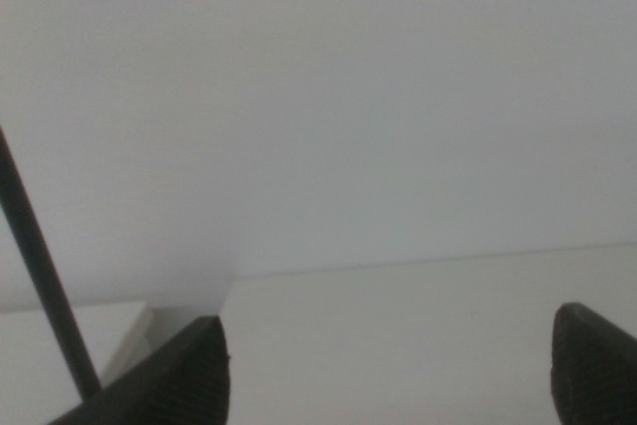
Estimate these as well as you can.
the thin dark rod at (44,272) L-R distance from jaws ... left 28.2 centimetres
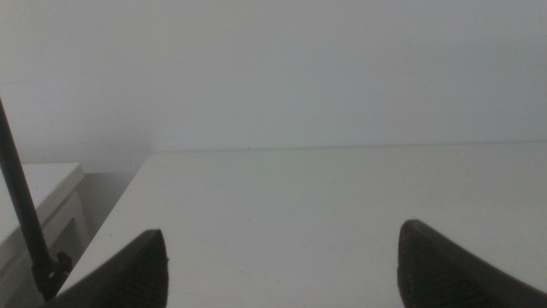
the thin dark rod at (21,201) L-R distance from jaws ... left 28.4 centimetres
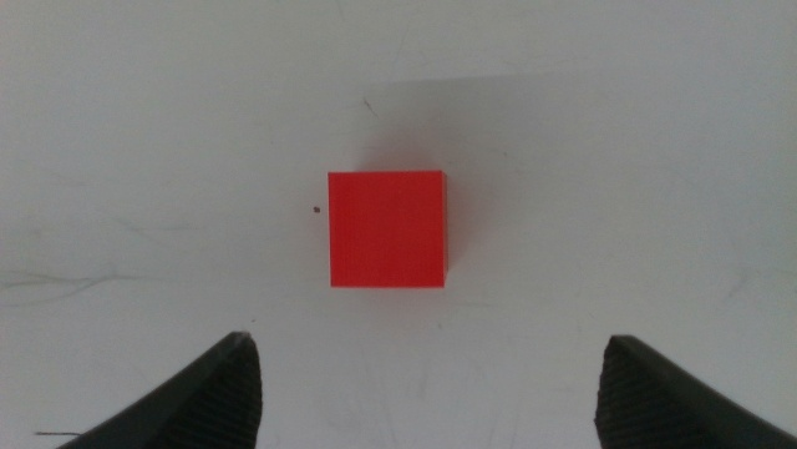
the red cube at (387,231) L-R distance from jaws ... left 1.2 centimetres
